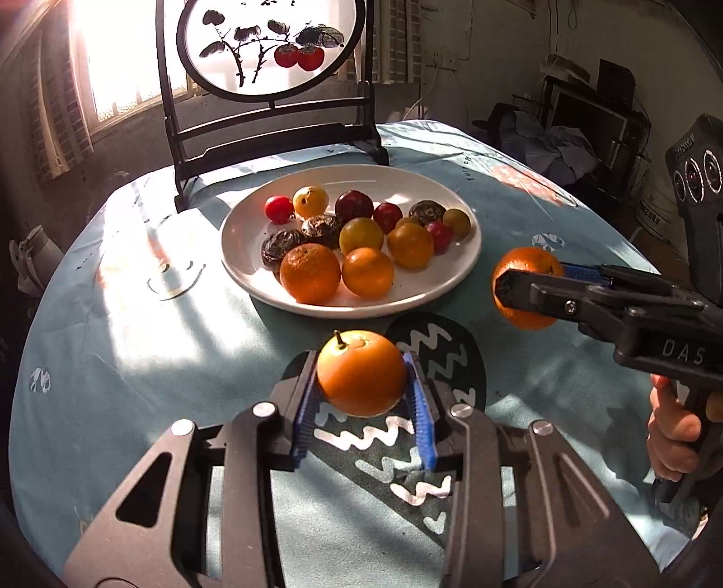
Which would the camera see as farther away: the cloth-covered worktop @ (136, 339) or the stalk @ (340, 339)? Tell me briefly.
Farther: the cloth-covered worktop
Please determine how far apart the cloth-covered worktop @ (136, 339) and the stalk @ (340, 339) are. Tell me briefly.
Somewhere around 21.3 centimetres.
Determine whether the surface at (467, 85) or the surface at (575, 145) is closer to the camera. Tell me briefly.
I'd say the surface at (575, 145).
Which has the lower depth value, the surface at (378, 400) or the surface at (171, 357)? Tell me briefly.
The surface at (378, 400) is closer to the camera.
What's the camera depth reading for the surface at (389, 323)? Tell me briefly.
It's roughly 21.1 centimetres from the lens.
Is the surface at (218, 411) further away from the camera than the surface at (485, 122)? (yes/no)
no
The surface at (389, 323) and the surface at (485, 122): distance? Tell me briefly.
It comes to 131.3 centimetres.
